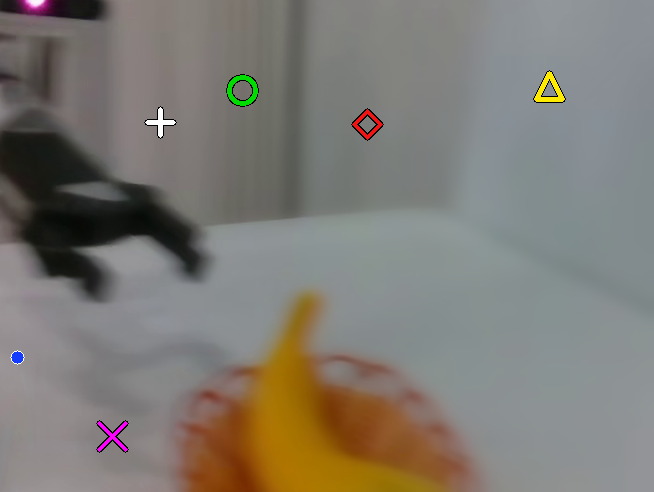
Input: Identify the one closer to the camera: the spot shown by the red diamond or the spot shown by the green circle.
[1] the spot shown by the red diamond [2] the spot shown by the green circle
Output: [1] the spot shown by the red diamond
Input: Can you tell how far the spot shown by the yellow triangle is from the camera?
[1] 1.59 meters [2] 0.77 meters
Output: [2] 0.77 meters
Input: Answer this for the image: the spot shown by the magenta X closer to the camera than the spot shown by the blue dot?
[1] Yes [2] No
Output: [1] Yes
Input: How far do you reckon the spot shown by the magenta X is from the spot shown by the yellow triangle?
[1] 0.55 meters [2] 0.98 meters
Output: [1] 0.55 meters
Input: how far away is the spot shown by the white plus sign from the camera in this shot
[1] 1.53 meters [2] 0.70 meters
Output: [1] 1.53 meters
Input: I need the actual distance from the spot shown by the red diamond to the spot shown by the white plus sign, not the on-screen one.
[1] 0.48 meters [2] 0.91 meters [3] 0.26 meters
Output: [1] 0.48 meters
